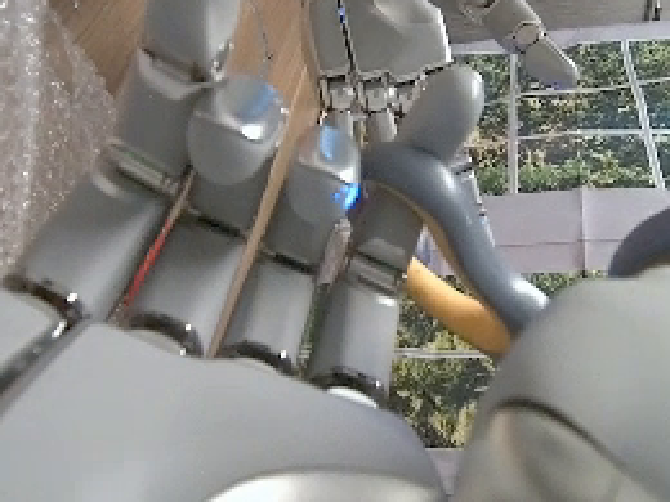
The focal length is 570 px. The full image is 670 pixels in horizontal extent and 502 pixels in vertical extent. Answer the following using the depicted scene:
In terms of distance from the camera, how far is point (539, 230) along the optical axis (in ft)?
2.573

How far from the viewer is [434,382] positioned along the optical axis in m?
0.679

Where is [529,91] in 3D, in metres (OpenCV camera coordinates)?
(0.351, -0.267, 1.013)

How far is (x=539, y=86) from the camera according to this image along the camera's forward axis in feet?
3.337

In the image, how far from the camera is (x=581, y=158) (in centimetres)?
86.4

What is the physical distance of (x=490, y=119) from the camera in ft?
3.230

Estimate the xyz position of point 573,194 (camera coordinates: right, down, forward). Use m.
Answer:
(0.344, -0.077, 0.816)

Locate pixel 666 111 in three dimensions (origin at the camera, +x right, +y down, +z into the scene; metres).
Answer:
(0.522, -0.204, 0.885)

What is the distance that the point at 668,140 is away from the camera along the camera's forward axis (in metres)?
0.844

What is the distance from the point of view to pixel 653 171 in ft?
2.649

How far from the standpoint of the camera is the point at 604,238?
747 mm

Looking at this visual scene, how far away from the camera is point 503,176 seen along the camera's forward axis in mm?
881
